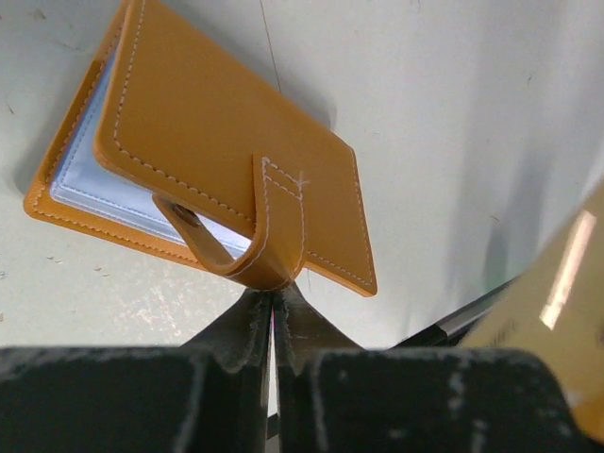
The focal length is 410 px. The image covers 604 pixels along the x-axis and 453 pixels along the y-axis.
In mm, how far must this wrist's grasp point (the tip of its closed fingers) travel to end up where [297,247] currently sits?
43

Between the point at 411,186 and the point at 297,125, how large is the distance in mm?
107

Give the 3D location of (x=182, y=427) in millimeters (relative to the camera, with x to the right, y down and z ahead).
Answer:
(-9, 15, 30)

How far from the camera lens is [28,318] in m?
0.16

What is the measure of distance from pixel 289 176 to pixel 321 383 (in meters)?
0.09

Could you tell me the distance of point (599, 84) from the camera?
274mm

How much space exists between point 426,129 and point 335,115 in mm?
59

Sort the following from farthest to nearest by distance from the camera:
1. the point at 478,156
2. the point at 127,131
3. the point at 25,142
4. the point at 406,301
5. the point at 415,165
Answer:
the point at 406,301 → the point at 478,156 → the point at 415,165 → the point at 25,142 → the point at 127,131

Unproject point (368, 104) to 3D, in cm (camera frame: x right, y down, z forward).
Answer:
(3.0, -5.7, 19.0)

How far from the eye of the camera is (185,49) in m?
0.11

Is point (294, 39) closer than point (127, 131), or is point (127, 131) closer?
point (127, 131)

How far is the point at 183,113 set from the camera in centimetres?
9.8

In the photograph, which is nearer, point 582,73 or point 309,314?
point 309,314

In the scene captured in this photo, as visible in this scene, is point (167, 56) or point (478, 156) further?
point (478, 156)

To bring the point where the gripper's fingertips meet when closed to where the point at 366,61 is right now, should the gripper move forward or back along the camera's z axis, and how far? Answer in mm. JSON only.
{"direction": "forward", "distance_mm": 30}

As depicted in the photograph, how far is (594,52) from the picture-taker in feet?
0.84

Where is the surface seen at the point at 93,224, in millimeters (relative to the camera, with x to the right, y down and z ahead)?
(-78, -1, 147)

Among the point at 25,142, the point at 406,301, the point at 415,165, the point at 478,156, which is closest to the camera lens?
the point at 25,142

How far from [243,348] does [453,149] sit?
0.643ft

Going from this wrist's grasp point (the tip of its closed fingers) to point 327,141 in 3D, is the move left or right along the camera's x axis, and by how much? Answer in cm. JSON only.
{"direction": "right", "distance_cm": 2.1}

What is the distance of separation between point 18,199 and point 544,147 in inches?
11.78

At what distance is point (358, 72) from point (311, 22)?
0.03m

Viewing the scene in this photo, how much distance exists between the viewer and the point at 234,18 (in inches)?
5.61

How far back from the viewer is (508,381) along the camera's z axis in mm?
33

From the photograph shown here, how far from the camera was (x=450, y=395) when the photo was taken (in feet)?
0.11

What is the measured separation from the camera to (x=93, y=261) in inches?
6.28

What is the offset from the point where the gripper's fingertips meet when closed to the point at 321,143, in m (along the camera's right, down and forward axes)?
(0.018, -0.050, 0.006)
